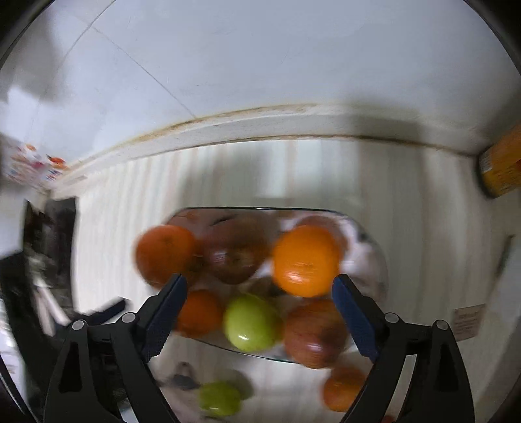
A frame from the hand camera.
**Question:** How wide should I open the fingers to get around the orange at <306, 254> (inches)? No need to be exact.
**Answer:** About 2 in

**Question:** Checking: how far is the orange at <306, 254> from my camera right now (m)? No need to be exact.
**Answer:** About 0.15 m

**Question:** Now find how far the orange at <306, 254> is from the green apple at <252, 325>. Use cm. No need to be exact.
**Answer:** About 7 cm

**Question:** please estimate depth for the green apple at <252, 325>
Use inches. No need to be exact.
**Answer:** About 6 in

